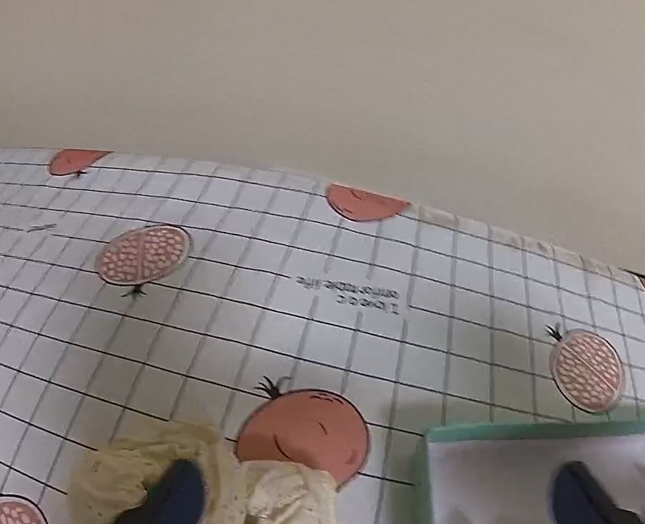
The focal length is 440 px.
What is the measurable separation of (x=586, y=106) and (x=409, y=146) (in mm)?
160

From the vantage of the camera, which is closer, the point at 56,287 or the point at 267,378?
the point at 267,378

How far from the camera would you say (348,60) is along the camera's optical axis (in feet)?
1.120

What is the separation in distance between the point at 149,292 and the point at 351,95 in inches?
9.01

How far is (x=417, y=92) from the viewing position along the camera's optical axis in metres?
0.345

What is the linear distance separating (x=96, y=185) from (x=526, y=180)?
387 mm

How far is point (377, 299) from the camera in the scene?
0.283m

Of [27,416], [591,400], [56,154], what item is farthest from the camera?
[56,154]

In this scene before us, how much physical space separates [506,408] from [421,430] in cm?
5.7

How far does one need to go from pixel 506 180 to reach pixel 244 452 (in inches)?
12.55

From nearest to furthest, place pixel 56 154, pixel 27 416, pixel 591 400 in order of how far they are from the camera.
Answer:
1. pixel 27 416
2. pixel 591 400
3. pixel 56 154

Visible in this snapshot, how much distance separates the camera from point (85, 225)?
321 millimetres

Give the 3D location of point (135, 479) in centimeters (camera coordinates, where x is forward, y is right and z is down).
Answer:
(15.8, -8.3, 8.7)

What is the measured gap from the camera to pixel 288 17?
0.327 metres

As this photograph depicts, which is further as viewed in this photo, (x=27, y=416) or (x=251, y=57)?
(x=251, y=57)

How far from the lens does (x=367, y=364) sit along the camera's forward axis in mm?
248

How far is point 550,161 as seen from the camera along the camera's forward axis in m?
0.349

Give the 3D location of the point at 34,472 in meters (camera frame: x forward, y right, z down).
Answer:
(0.184, -0.164, 0.104)

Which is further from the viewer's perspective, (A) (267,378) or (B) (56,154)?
(B) (56,154)

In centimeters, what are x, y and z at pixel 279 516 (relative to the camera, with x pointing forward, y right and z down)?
(15.7, -2.0, 10.2)

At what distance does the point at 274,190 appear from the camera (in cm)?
35.5

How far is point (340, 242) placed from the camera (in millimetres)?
318

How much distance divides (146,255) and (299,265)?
0.366 feet
